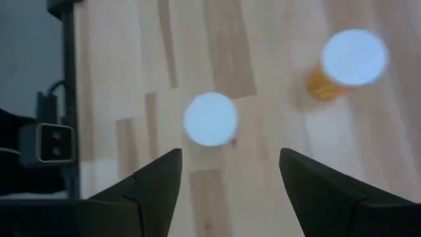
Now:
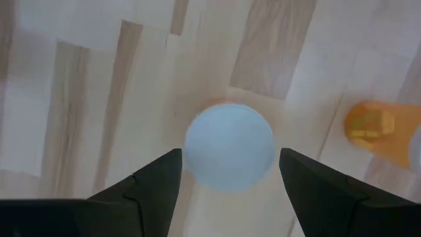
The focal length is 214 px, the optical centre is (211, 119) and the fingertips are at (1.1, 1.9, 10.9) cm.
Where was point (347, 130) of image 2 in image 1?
[311, 91]
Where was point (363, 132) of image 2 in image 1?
[321, 88]
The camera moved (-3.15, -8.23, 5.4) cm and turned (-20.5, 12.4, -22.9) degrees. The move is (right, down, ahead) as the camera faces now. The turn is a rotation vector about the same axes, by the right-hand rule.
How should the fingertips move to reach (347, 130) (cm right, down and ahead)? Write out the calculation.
Match in image 1: (311, 91)
Lens distortion: small
Corrected for the turn = (311, 91) rotated by (20.5, -12.4, 22.9) degrees = (283, 48)
Shift in y = 48 - 130 = -82 px
Pixels from centre = 48 - 119 = -71 px
Depth = (focal length * move down - pixels from centre * move ahead) / shift = (214 * (-8.23) - (-71) * 5.4) / (-82) = (-1761.22 - (-383.4)) / (-82) = -1377.82 / (-82) = 16.8 cm
Right of the camera = (x - centre x) * depth / focal length = (347 - 211) * 16.8 / 214 = 10.7 cm
Down from the camera = (y - centre y) * depth / focal length = (130 - 119) * 16.8 / 214 = 0.9 cm
From the fingertips = (right, down, depth) - fingertips = (10.7, 0.9, 16.8) - (1.1, 1.9, 10.9) = (9.6, -1.0, 5.9) cm
Between the fingers? no
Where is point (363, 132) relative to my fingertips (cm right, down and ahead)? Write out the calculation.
Match in image 1: (321, 88)
Lens distortion: small
Corrected for the turn = (321, 88) rotated by (20.5, -12.4, 22.9) degrees = (293, 49)
Shift in y = 49 - 132 = -83 px
Pixels from centre = 49 - 119 = -70 px
Depth = (focal length * move down - pixels from centre * move ahead) / shift = (214 * (-8.23) - (-70) * 5.4) / (-83) = (-1761.22 - (-378)) / (-83) = -1383.22 / (-83) = 16.7 cm
Right of the camera = (x - centre x) * depth / focal length = (363 - 211) * 16.7 / 214 = 11.9 cm
Down from the camera = (y - centre y) * depth / focal length = (132 - 119) * 16.7 / 214 = 1.0 cm
From the fingertips = (right, down, depth) - fingertips = (11.9, 1.0, 16.7) - (1.1, 1.9, 10.9) = (10.8, -0.9, 5.8) cm
Between the fingers? no
